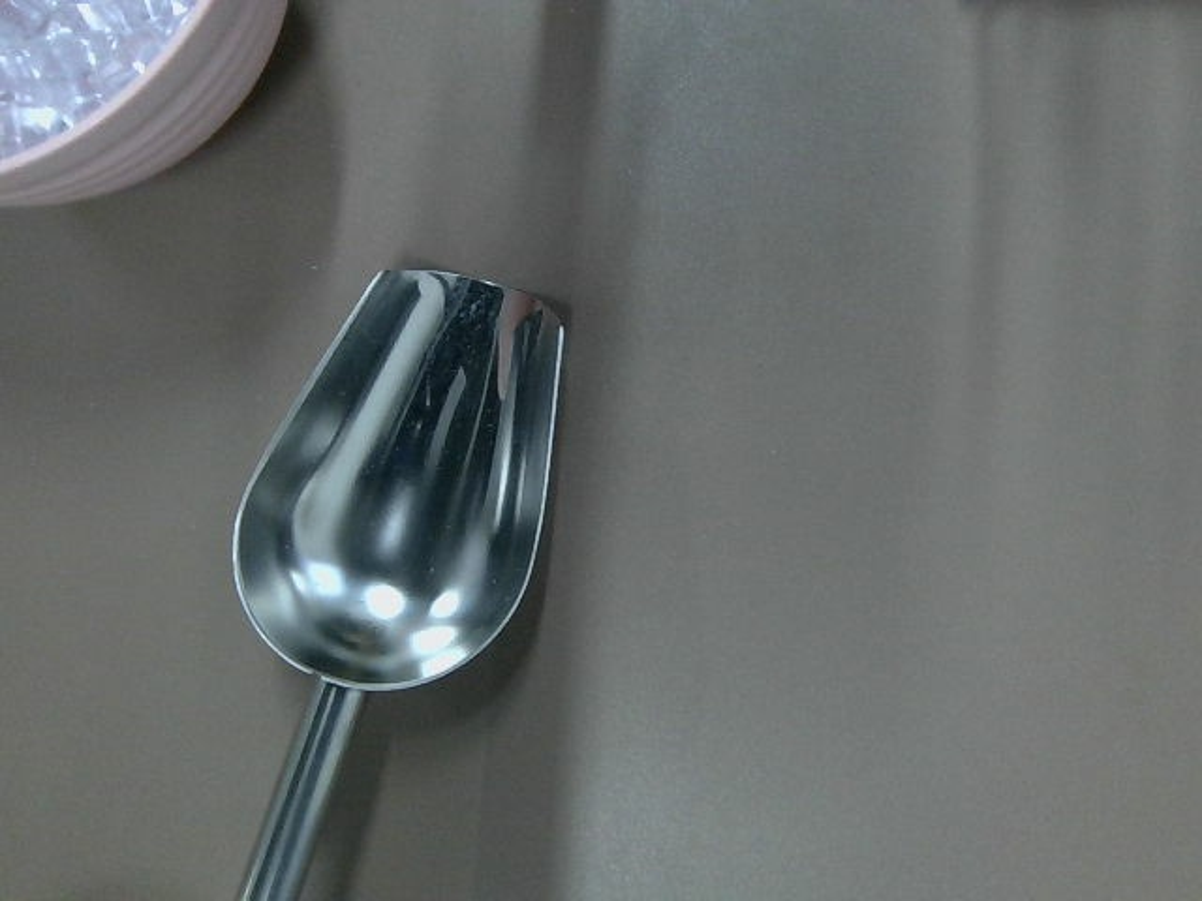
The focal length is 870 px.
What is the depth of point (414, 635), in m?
0.29
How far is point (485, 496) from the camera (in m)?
0.30
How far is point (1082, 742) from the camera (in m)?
0.30
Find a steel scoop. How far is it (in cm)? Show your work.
Pixel: (389, 515)
Edges: (234, 562), (506, 622)
Span in the image = sqrt((506 - 234)**2 + (622 - 562)**2) = 279 px
Actual span ~ 8.8 cm
Distance = focal length * actual span / span in the image = 870 * 8.8 / 279 = 27.4 cm
